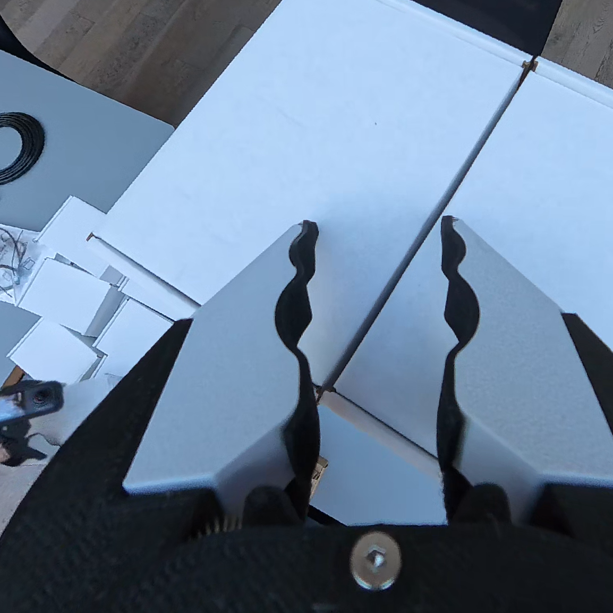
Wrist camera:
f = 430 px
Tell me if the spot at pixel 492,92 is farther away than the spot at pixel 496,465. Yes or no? Yes.
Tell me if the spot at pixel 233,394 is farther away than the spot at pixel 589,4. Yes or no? No.
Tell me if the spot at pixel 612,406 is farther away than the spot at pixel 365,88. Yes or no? No.
